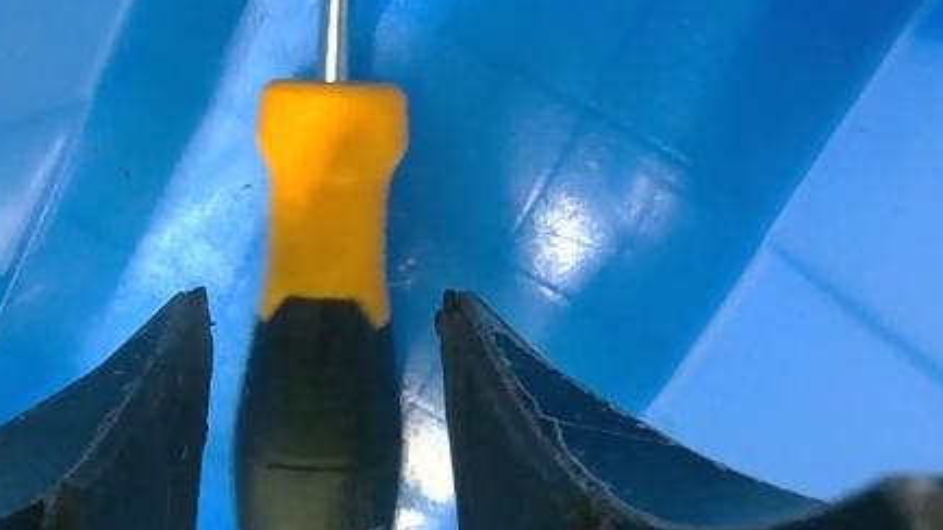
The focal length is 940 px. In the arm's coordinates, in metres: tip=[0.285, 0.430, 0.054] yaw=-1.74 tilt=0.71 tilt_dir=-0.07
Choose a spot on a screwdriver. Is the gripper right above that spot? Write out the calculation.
Screwdriver: pixel (318, 398)
Going straight down, the gripper lands at: (332, 292)
Error right in the picture ≈ -0.001 m
Error up in the picture ≈ -0.017 m
Picture right, in the arm's axes = (cos(yaw), sin(yaw)) = (cos(-1.74), sin(-1.74)) = (-0.168, -0.986)
Picture up, in the arm's axes = (-sin(yaw), cos(yaw)) = (0.986, -0.168)
Move = error right × picture right + error up × picture up = -0.001 × (-0.168, -0.986) + (-0.017) × (0.986, -0.168) = (-0.017, 0.004) m
Target = tip + move = (0.285, 0.430) + (-0.017, 0.004) = (0.268, 0.434) m
Distance to move = √((-0.017)² + 0.004²) = 0.017 m
Lined up (within 0.02 m)? 0.017 < 0.02, so yes
